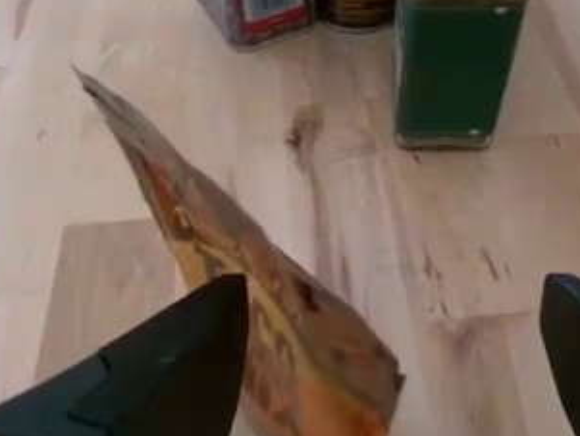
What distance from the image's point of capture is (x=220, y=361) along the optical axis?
0.290 feet

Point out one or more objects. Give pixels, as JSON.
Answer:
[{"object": "orange packet", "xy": [249, 309]}]

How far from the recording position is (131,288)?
0.232m

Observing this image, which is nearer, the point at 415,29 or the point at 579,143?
the point at 415,29

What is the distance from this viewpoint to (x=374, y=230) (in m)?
0.238

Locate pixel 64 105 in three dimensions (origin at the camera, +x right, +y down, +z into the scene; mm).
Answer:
(-102, -51, 294)

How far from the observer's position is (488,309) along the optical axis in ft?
0.702

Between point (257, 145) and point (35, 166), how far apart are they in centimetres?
9.3

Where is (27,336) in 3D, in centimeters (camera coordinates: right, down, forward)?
(-8.9, 4.0, 22.3)

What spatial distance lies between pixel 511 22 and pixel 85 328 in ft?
0.592

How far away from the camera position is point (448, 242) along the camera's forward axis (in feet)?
0.761

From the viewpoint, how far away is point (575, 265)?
22.2cm

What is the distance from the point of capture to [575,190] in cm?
24.2

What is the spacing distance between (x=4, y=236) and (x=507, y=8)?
0.203m

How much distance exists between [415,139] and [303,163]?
1.87 inches

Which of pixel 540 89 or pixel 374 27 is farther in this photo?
pixel 374 27

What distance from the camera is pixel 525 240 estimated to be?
0.230 m

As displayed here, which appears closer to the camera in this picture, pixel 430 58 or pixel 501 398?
pixel 501 398
